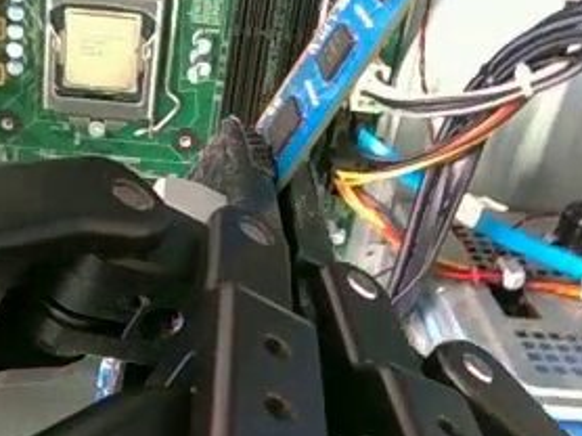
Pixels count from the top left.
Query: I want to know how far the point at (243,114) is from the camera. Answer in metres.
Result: 0.341 m or so.
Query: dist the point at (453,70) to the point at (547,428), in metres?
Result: roughly 0.259 m
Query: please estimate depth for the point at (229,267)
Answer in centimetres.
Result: The camera is 11.4 cm from the point at (229,267).
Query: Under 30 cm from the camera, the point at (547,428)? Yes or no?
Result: Yes.
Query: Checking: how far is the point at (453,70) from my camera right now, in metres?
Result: The point at (453,70) sits about 0.361 m away.
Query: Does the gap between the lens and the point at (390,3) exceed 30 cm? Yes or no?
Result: No.
